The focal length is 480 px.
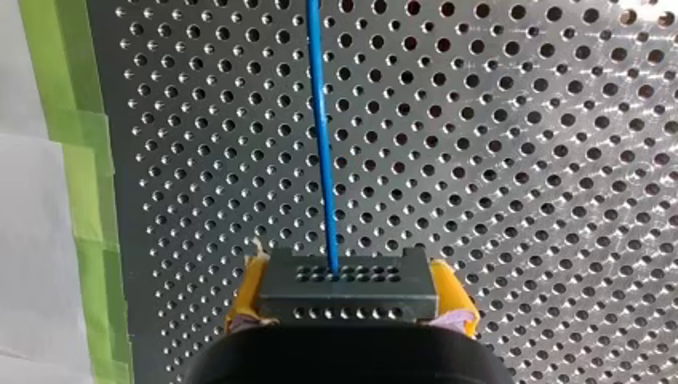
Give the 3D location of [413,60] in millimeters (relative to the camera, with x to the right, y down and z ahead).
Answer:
(45, -90, 300)

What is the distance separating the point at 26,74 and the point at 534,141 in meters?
0.356

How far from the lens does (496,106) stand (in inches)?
11.93

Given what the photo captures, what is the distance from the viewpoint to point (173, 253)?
390mm

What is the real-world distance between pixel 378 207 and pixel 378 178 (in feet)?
0.075

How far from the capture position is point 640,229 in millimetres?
320

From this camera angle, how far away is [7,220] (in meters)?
0.411

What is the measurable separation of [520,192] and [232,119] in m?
0.202

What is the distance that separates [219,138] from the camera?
1.135 feet

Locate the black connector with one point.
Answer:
[347,277]

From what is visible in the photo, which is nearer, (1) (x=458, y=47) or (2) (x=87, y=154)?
(1) (x=458, y=47)

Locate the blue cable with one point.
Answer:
(322, 136)

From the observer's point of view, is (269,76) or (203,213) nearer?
(269,76)

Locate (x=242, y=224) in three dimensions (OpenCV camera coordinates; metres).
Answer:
(-0.076, 0.015, 0.368)

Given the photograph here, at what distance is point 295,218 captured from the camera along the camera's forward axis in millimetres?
358

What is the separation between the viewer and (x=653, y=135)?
29.5 centimetres

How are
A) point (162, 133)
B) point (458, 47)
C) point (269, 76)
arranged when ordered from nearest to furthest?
point (458, 47) → point (269, 76) → point (162, 133)

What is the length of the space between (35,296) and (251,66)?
0.306 meters

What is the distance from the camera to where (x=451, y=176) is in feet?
1.069
